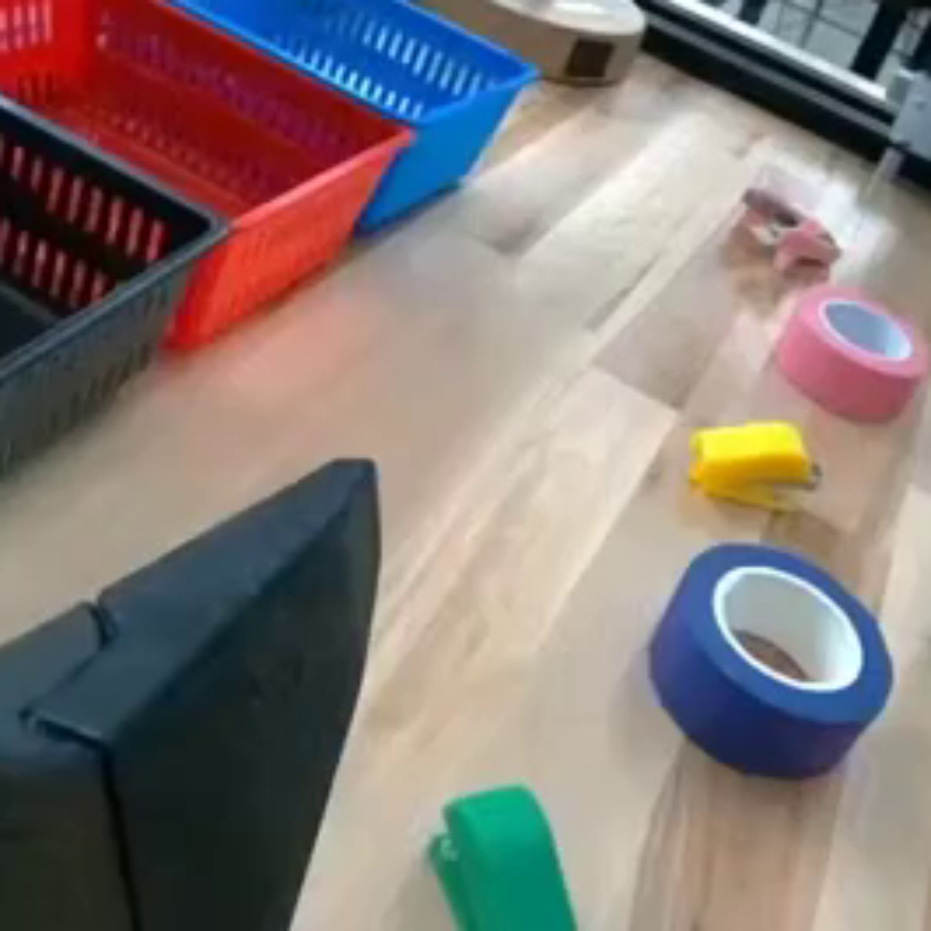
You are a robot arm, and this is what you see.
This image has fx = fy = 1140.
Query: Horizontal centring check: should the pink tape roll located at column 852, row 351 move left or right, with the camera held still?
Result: left
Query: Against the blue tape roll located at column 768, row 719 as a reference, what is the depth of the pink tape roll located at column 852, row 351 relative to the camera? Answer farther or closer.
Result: farther
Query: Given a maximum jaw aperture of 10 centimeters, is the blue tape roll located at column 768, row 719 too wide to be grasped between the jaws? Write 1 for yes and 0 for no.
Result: 0
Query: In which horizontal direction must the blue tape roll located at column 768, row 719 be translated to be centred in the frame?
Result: left
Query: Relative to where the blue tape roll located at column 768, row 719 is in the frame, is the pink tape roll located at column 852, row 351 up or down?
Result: up
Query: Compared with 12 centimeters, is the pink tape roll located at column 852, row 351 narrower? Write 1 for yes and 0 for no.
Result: 1
